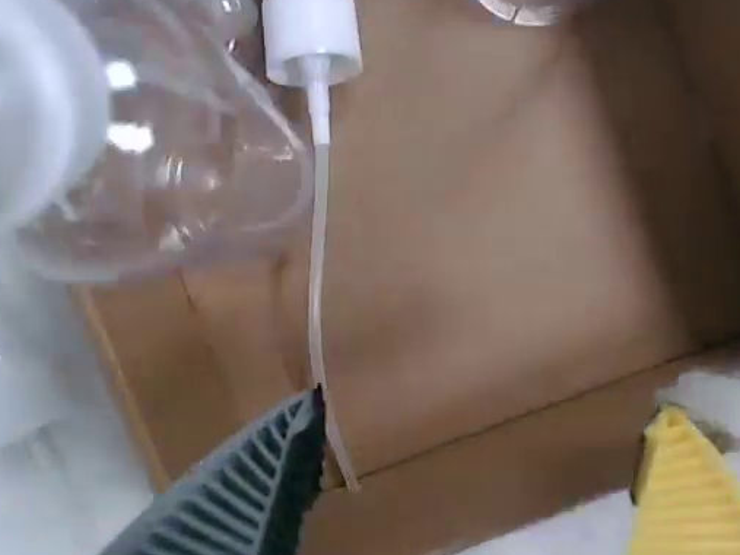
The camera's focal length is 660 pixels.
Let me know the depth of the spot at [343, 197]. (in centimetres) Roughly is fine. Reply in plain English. The camera sees the spot at [343, 197] at a depth of 16 cm.
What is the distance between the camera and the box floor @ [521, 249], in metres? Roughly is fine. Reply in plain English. The box floor @ [521, 249] sits 0.16 m from the camera.
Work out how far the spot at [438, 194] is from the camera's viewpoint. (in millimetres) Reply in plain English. In camera coordinates, the spot at [438, 194] has a depth of 160 mm.
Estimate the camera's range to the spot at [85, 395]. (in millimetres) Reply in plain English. In camera coordinates, the spot at [85, 395] has a depth of 171 mm.
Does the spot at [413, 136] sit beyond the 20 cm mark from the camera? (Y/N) N
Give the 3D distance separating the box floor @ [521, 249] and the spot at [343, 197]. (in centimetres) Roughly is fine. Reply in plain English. The distance from the box floor @ [521, 249] to the spot at [343, 197] is 5 cm.
